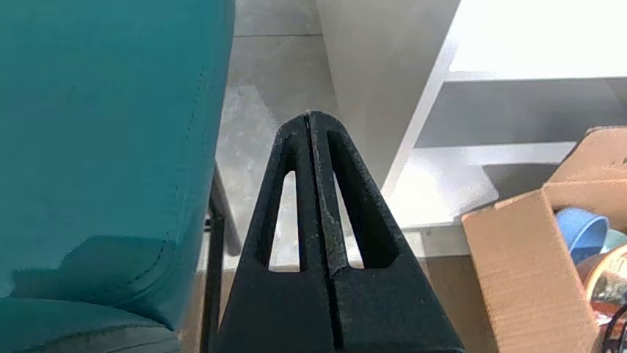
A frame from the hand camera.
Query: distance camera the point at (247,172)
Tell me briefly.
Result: Around 90.4 cm.
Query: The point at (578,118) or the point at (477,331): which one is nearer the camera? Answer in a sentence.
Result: The closer one is the point at (477,331).
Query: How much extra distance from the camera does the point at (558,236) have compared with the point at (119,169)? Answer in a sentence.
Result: The point at (558,236) is 48.7 cm farther back.
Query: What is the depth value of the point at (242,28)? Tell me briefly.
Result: Somewhere near 113.3 cm.
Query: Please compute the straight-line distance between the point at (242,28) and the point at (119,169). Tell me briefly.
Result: About 99.4 cm.
